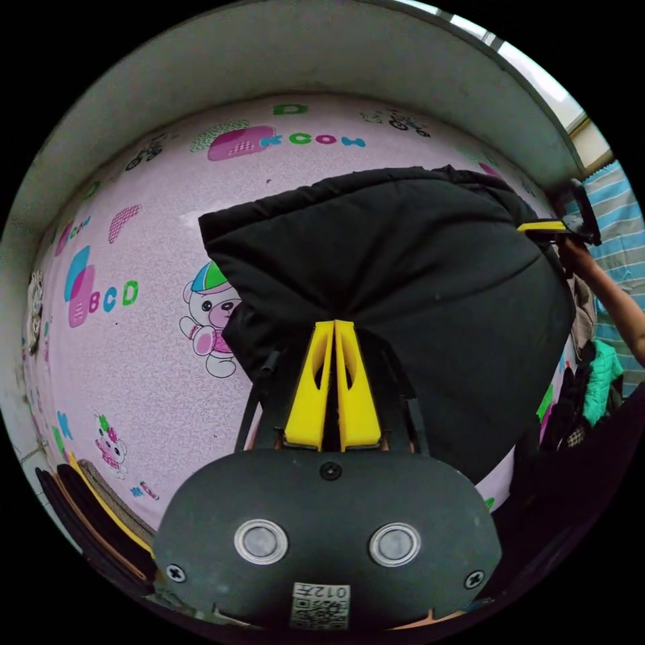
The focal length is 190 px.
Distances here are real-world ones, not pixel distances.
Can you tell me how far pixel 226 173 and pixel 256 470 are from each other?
298mm

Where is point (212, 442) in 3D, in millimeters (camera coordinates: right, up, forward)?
(-107, -111, 144)

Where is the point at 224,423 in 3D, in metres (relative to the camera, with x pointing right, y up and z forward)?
(-0.092, -0.089, 0.148)

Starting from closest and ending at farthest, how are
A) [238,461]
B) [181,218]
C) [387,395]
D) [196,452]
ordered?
1. [238,461]
2. [387,395]
3. [196,452]
4. [181,218]

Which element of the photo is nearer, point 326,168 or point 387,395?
point 387,395

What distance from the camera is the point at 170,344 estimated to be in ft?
0.495

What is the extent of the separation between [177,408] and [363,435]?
7.25 inches

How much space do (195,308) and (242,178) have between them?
16.9 cm

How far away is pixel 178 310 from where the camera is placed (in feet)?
0.510

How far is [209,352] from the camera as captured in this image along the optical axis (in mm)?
154

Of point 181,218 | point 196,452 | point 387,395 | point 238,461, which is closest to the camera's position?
point 238,461

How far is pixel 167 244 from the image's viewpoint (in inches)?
6.35

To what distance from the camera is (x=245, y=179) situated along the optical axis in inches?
7.03

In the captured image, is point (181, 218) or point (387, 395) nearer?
point (387, 395)

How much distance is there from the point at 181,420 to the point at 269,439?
15.6cm

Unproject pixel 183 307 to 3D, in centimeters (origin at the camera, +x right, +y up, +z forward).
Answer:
(-13.8, 2.0, 15.6)

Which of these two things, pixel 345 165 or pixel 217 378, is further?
pixel 345 165

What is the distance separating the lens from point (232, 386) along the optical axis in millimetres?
153

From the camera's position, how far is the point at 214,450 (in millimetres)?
143

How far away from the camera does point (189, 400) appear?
0.481ft

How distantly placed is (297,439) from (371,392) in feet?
0.120

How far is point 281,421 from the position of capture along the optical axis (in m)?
0.066

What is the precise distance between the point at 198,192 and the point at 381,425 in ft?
0.976
